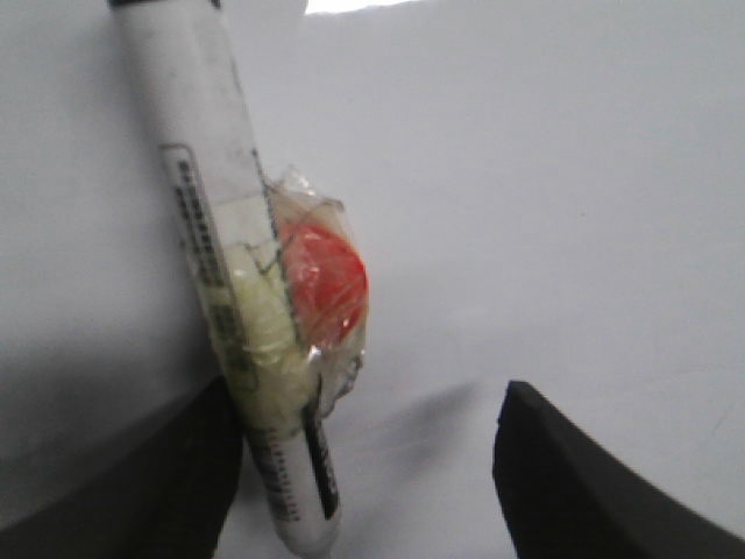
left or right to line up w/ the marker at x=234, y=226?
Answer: Left.
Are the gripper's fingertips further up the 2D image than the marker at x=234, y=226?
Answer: No.
